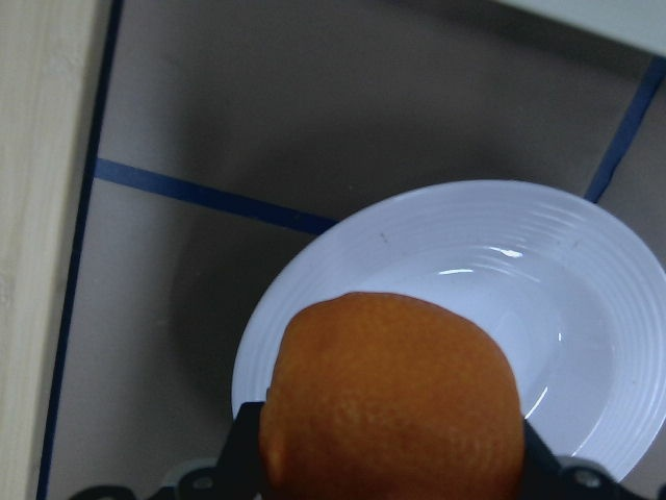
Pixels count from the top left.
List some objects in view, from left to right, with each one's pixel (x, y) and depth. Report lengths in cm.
light wooden board: [51, 50]; 19.6 cm
white plate: [574, 301]; 23.7 cm

